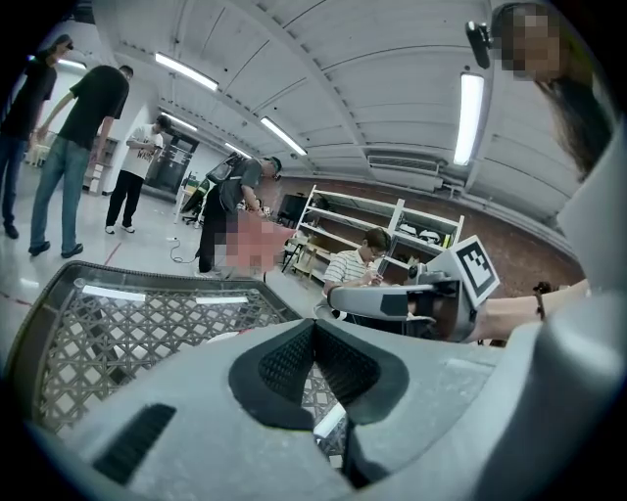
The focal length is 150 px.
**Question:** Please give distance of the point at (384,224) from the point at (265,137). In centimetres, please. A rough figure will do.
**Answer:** 398 cm

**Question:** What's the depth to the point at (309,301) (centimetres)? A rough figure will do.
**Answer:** 213 cm

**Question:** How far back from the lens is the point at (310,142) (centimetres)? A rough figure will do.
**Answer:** 317 cm

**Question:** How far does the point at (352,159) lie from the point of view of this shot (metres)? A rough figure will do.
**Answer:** 3.23 m

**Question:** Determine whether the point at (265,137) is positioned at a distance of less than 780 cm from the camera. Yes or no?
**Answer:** yes

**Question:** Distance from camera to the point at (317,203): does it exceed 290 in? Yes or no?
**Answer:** no

